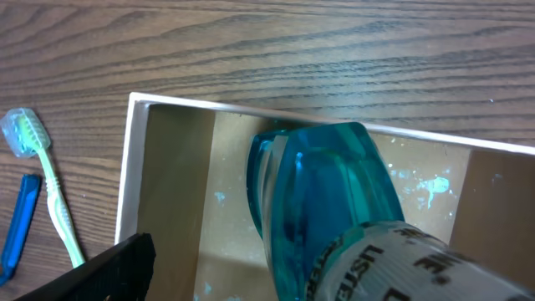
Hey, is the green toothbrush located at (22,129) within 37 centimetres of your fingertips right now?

Yes.

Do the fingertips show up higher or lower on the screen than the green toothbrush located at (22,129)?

Lower.

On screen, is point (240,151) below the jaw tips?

No.

